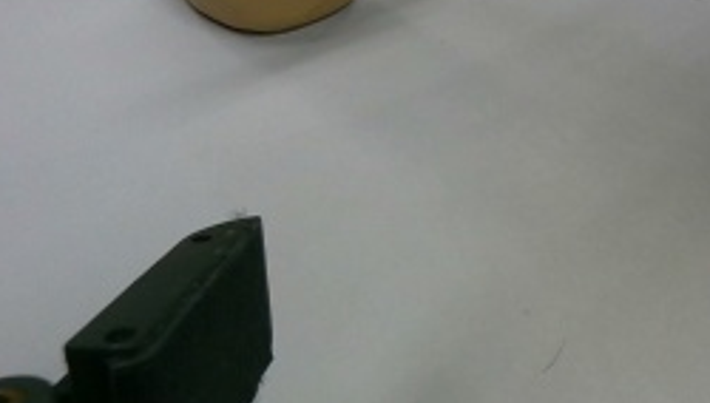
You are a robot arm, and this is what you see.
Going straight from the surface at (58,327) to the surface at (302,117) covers 10.8 cm.
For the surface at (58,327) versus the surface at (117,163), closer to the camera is the surface at (58,327).
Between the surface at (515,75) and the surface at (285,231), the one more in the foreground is the surface at (285,231).
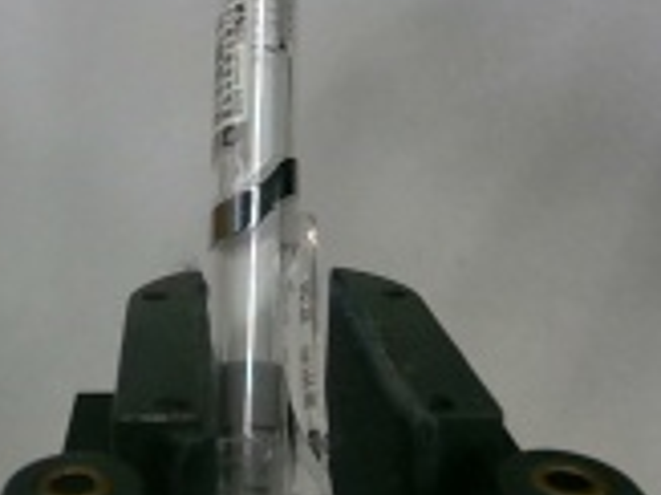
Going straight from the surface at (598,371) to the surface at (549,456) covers 13.6 cm.
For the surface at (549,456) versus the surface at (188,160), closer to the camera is the surface at (549,456).
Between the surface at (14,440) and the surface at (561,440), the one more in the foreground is the surface at (14,440).
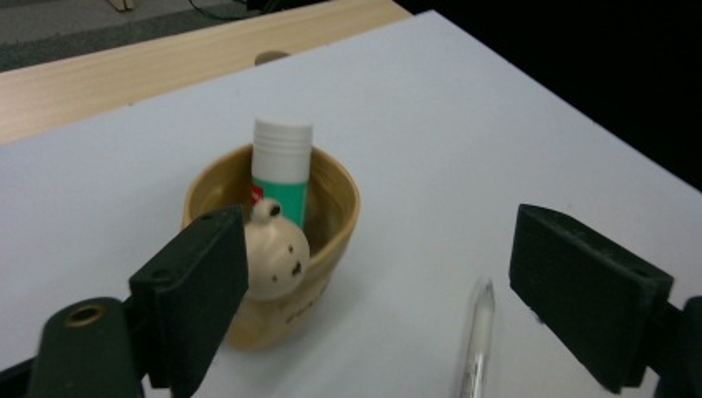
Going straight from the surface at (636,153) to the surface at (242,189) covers 43.1 cm.
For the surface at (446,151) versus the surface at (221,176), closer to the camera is the surface at (221,176).
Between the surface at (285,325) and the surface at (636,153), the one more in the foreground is the surface at (285,325).
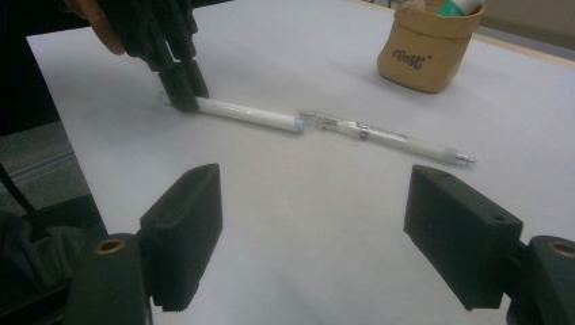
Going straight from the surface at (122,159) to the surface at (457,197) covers 23.3 cm.
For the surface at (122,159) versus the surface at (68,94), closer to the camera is the surface at (122,159).
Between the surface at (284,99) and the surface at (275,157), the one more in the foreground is the surface at (275,157).
